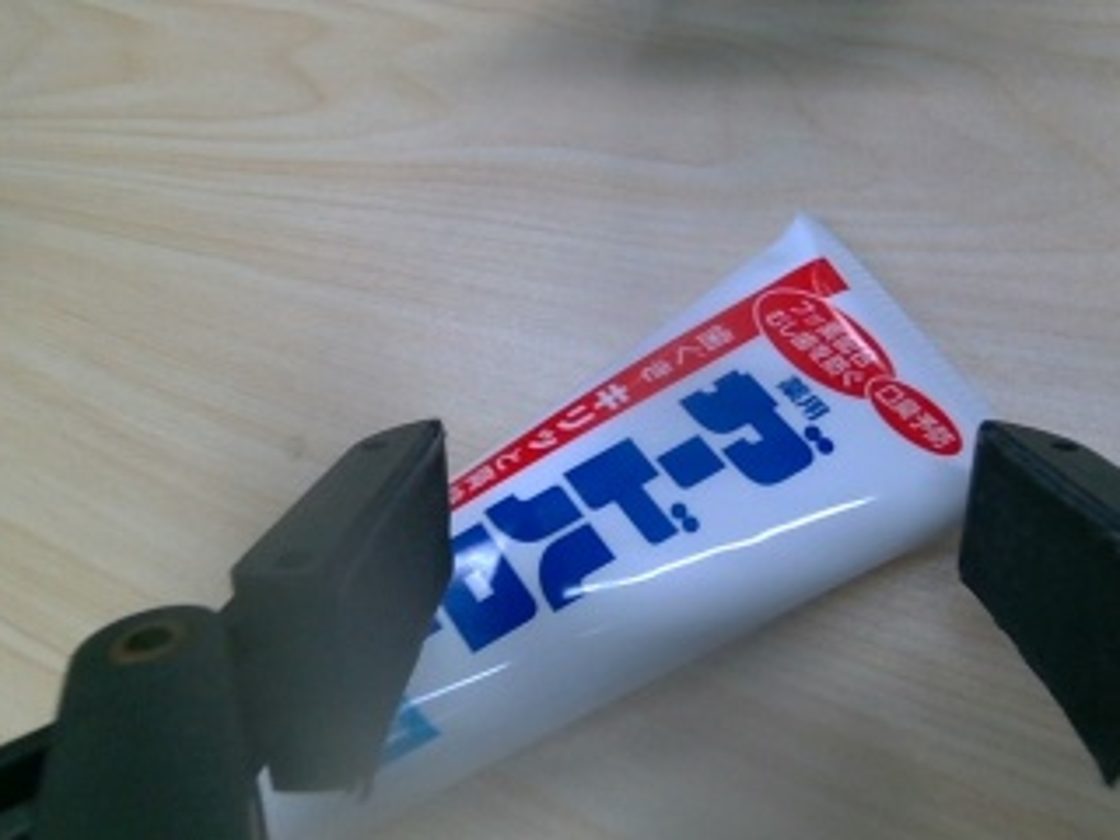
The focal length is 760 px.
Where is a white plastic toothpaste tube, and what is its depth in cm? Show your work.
Pixel: (750, 463)
Edge pixels: (501, 450), (668, 670)
Apparent span = √((668 - 501)² + (670 - 450)²) = 276 px
Physical span ≈ 4.4 cm
Depth = focal length × physical span / apparent span = 760 × 4.4 / 276 = 12.1 cm
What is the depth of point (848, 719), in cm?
12.2
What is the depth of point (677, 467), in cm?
11.8
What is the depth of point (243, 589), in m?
0.064
